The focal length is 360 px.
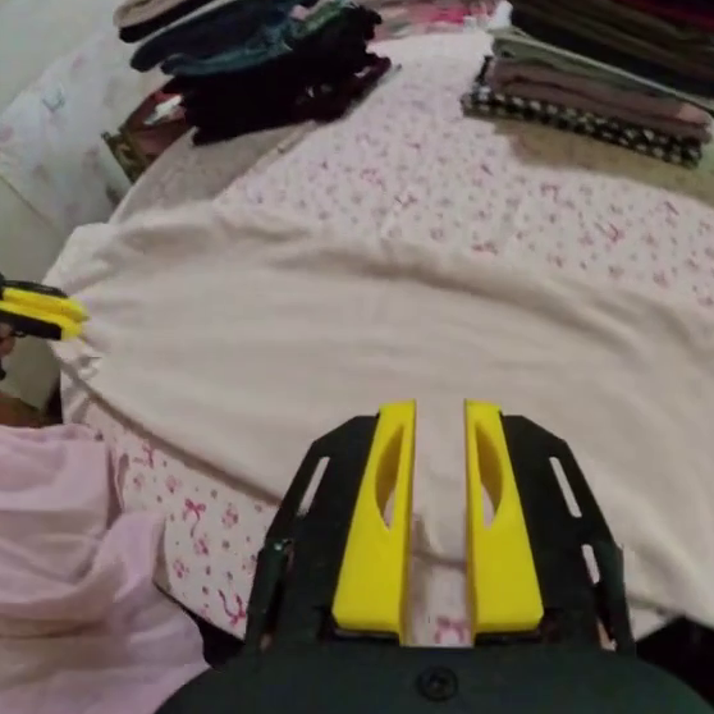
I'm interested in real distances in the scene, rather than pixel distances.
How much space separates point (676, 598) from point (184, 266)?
0.651m

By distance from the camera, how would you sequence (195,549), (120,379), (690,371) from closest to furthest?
(690,371) < (195,549) < (120,379)

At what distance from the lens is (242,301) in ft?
1.330

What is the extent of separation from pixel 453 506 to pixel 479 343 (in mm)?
141

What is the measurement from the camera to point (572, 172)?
0.385m

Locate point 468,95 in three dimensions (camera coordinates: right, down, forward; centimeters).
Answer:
(15.5, -42.9, 48.4)

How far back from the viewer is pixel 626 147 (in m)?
0.390

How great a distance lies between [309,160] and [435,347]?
41.4 centimetres

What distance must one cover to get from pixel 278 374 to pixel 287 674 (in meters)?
0.307

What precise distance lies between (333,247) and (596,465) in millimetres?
346

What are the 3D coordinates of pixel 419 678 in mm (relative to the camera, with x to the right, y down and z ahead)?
(7, 47, 38)

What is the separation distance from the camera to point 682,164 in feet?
1.136

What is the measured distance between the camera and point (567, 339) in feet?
0.914

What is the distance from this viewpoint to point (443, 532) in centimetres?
23.3

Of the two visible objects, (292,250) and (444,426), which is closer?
(444,426)

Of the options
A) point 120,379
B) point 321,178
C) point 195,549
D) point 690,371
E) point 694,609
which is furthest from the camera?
point 321,178

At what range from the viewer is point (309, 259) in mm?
409

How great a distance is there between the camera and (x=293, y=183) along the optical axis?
0.520m

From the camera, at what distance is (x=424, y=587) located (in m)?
0.223

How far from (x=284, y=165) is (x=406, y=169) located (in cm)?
21.8

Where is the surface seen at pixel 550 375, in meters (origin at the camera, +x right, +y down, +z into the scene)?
(0.160, 0.012, 0.268)

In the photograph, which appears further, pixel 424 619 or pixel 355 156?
pixel 355 156

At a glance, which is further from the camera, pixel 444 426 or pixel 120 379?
pixel 120 379
